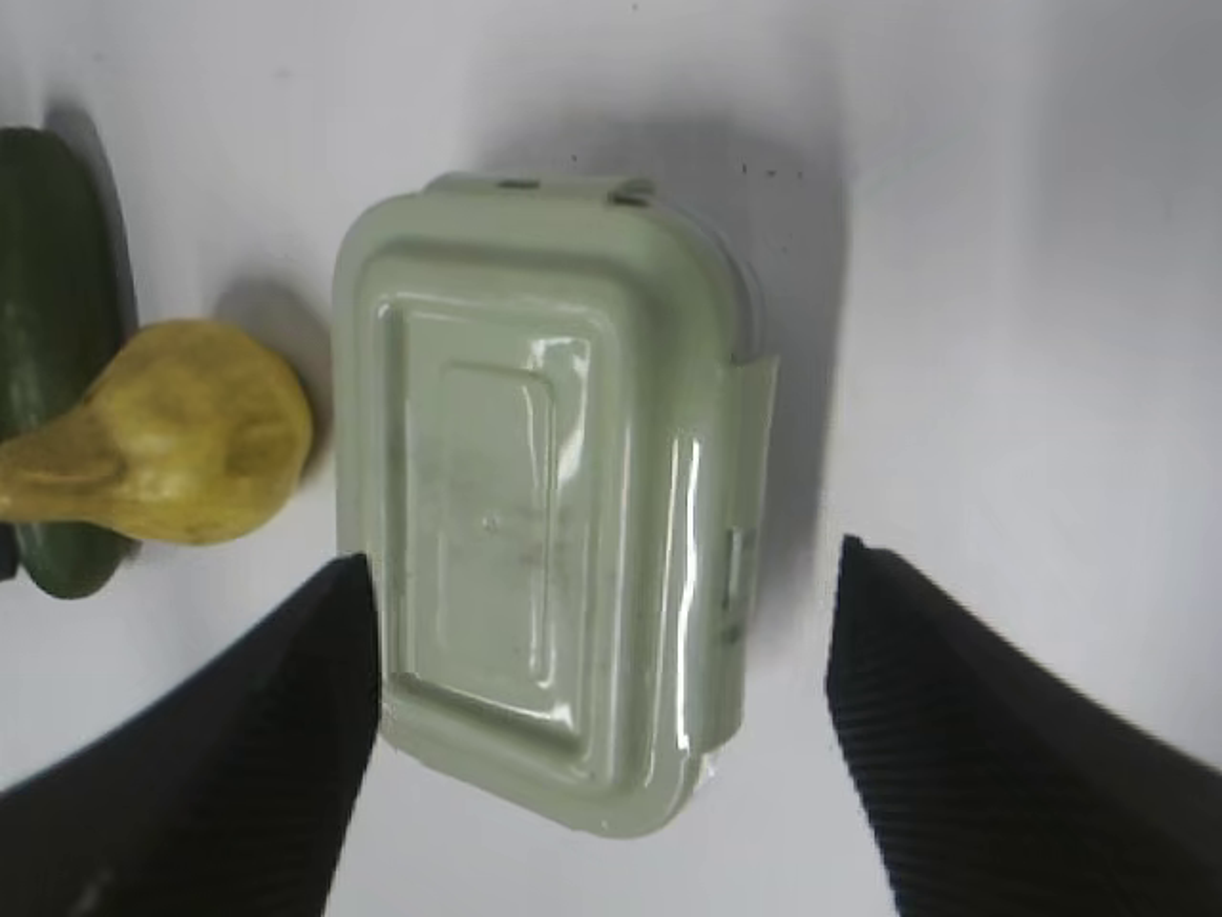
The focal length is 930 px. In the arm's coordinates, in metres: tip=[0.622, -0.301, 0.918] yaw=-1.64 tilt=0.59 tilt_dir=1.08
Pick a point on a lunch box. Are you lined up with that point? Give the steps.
Lunch box: pixel (545, 488)
Going straight down, the gripper lands at: (858, 446)
Gap right in the picture ≈ -0.049 m
Gap up in the picture ≈ -0.003 m
Picture right, in the arm's axes = (cos(yaw), sin(yaw)) = (cos(-1.64), sin(-1.64)) = (-0.069, -0.998)
Picture up, in the arm's axes = (-sin(yaw), cos(yaw)) = (0.998, -0.069)
Move = gap right · picture right + gap up · picture up = -0.049 · (-0.069, -0.998) + (-0.003) · (0.998, -0.069) = (0.000, 0.049) m
Goal = tip + move = (0.622, -0.301) + (0.000, 0.049) = (0.622, -0.252) m
Length of the move = √(0.000² + 0.049²) = 0.049 m
Lined up (within 0.02 m)? 0.049 ≥ 0.02, so no
